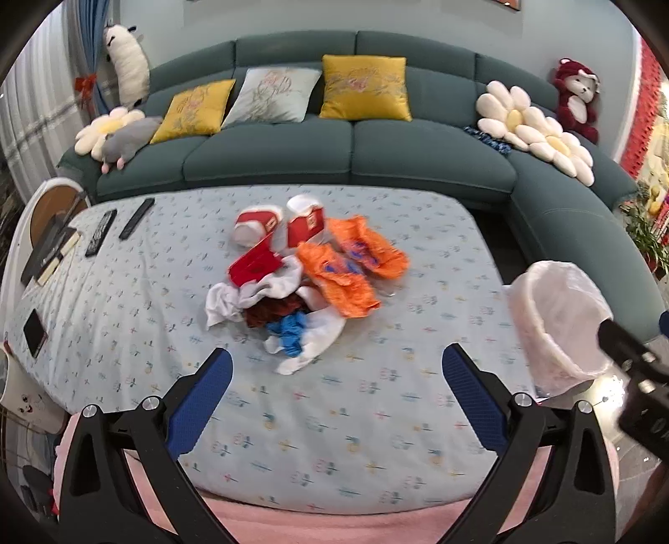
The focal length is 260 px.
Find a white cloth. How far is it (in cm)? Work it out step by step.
Location: (282, 282)
Edges: (239, 307), (302, 266)
Size in pixels = √((302 − 239)² + (307 − 266)²) = 75 px
Real size ≈ 9.7 cm
Distance = focal length × real size / size in pixels = 260 × 9.7 / 75 = 33.6 cm
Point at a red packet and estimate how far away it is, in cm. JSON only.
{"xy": [259, 261], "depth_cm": 40.8}
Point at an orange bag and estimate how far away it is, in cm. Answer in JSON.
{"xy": [363, 244], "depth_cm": 42.7}
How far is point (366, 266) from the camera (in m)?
0.388
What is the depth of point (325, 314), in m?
0.306
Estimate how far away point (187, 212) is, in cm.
51.1
